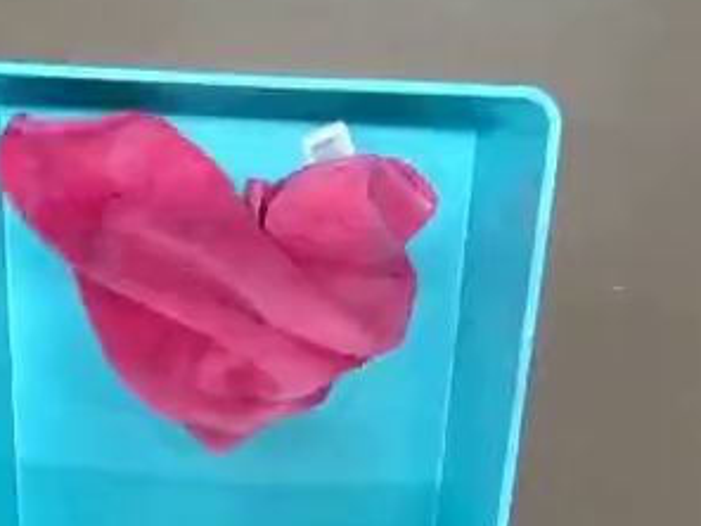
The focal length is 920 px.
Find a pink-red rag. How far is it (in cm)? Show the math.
Position in the image: (223, 283)
Opposite edges: (173, 419), (218, 165)
Apparent size = √((218 - 173)² + (419 - 165)²) = 258 px
True size ≈ 11.8 cm
Depth = focal length · true size / apparent size = 920 · 11.8 / 258 = 42.1 cm
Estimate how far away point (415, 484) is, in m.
0.479
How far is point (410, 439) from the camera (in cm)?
47.1
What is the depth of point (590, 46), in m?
0.410
